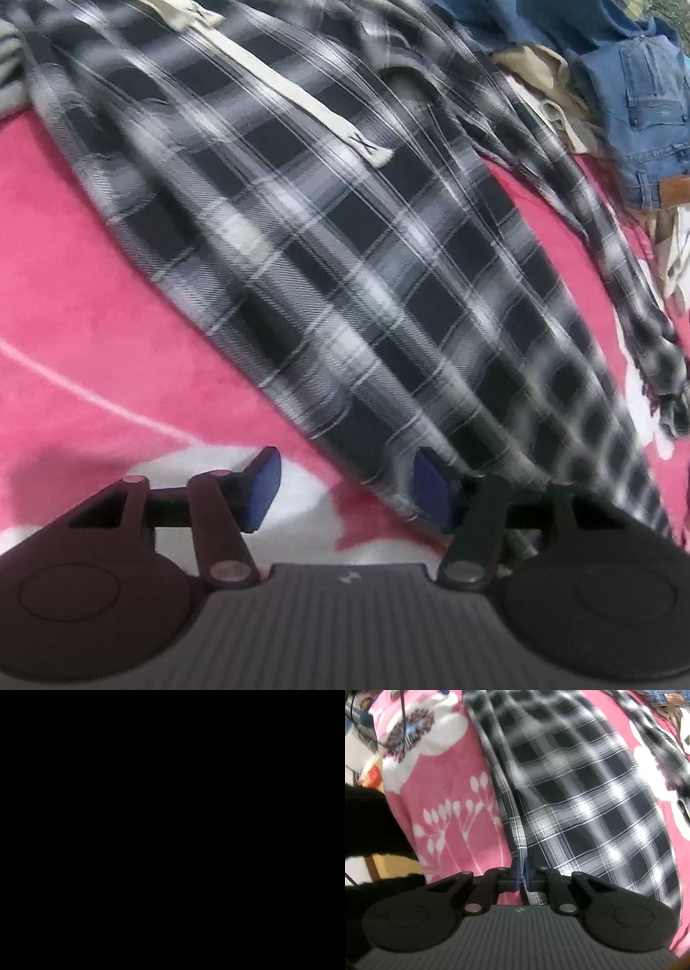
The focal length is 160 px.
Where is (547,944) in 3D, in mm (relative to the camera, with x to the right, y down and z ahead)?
(8, 35, 41)

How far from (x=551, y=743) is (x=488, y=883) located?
189mm

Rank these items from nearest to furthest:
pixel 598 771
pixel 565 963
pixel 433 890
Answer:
pixel 565 963 → pixel 433 890 → pixel 598 771

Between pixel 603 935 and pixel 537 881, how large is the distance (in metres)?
0.056

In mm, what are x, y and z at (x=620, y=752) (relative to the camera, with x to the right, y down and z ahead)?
(146, -114, 182)

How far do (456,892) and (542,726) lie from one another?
22.5cm

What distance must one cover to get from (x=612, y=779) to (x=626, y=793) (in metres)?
0.026

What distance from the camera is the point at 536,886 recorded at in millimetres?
93

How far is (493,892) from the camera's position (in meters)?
0.074

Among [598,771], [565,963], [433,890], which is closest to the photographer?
[565,963]

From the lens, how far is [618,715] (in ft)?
0.666

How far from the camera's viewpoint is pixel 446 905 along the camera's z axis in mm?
56

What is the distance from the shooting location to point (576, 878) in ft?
0.273

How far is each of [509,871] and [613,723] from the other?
0.282m

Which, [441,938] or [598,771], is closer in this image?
[441,938]

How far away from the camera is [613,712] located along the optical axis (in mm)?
205

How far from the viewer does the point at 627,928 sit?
40 millimetres

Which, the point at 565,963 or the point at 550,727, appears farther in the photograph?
the point at 550,727

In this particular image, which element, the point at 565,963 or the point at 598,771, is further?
the point at 598,771

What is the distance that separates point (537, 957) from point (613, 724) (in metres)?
0.309

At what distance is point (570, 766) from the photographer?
18.3 centimetres

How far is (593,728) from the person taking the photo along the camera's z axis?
0.189m

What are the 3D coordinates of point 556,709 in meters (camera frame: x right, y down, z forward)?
(0.057, -0.196, 0.202)
